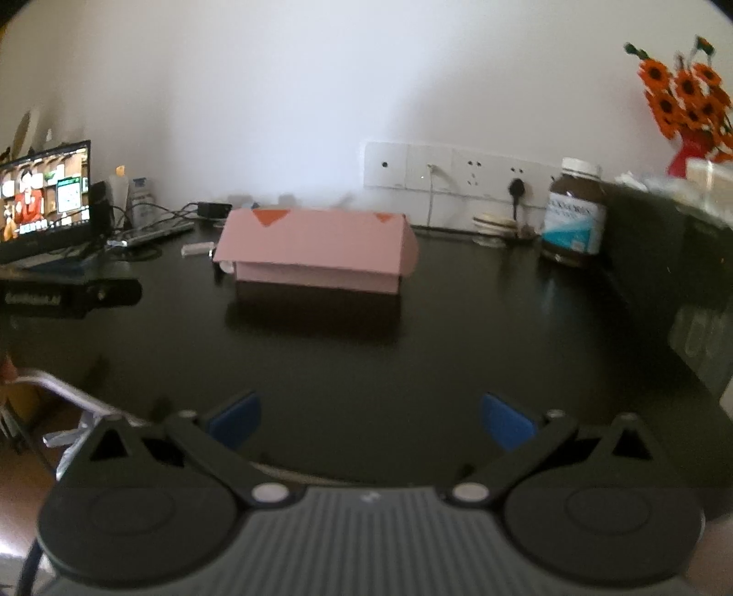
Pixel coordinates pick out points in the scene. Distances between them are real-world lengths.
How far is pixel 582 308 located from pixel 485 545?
35.3 cm

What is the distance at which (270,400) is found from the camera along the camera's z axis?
7.07 inches

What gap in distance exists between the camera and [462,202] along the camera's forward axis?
60.9cm

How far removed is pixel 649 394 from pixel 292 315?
0.29 meters

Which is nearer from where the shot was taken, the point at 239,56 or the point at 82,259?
the point at 82,259

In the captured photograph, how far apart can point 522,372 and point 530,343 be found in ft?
0.14

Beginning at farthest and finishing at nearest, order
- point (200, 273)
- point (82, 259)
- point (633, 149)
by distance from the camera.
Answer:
point (633, 149), point (82, 259), point (200, 273)

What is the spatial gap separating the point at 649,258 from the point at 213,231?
0.69 metres

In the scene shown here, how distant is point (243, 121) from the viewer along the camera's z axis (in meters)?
0.61

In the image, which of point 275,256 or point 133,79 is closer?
point 275,256

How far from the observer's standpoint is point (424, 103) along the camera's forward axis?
54.8cm

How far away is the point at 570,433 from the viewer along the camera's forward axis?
0.08 metres

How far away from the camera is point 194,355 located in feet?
0.69

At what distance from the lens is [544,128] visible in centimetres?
52.2

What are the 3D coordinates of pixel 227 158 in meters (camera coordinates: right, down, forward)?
(-0.313, -0.341, 0.650)

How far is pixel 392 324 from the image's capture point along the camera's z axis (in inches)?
10.57

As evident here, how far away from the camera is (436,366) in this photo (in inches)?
8.53

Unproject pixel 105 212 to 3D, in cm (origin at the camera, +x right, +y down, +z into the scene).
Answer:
(-64.2, -24.5, 61.9)

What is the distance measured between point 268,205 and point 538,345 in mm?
614

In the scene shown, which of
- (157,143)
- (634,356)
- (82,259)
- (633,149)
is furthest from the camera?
(157,143)

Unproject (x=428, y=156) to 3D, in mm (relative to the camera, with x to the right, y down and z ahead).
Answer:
(112, -294, 585)

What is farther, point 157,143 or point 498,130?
point 157,143

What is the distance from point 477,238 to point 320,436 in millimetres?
479
